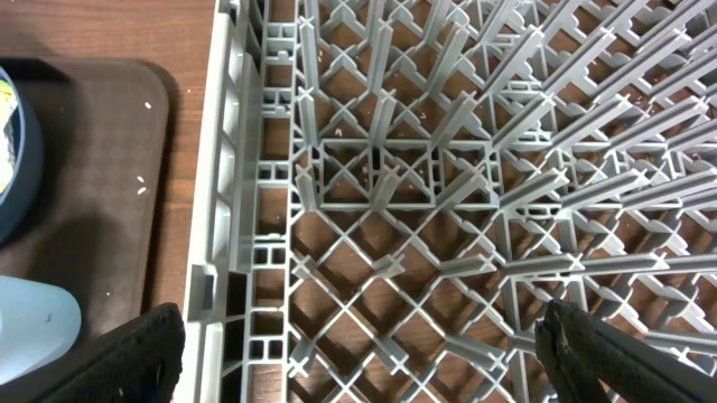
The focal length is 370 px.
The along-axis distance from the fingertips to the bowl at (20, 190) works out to 159 millimetres.
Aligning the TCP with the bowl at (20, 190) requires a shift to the left.
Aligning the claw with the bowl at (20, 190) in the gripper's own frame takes 236 millimetres to the left and 28 millimetres down.
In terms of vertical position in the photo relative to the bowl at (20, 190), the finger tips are further down.
